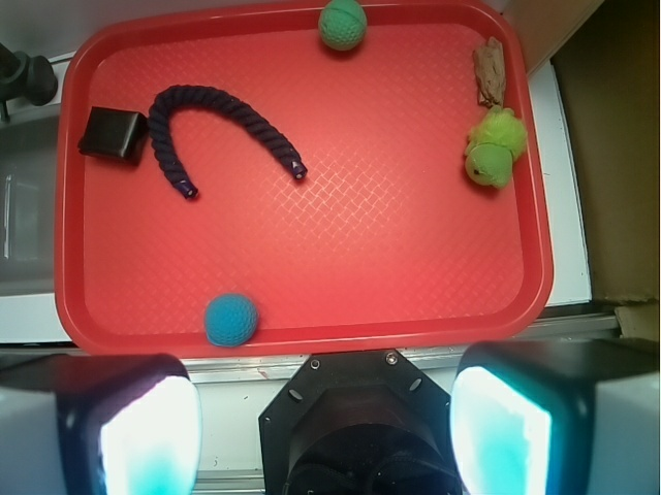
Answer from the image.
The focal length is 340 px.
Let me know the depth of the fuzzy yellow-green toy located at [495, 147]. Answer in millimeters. Its depth is about 264 millimeters.
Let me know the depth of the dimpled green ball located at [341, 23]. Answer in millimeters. Its depth is about 271 millimeters.
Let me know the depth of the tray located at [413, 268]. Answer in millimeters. Its depth is about 280 millimeters.
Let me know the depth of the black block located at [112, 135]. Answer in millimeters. Its depth is about 276 millimeters.
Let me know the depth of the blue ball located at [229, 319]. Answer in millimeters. Its depth is about 253 millimeters.
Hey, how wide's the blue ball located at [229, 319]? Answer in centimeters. Around 3.9 centimeters, I'd say.
